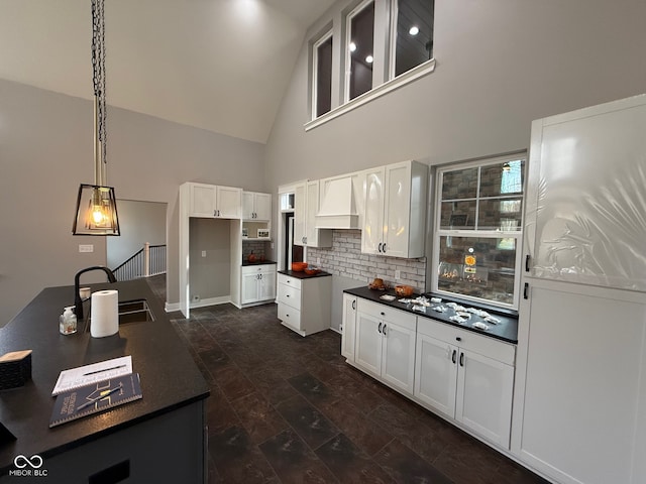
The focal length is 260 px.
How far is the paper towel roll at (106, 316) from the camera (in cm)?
171.1
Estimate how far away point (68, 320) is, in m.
1.767
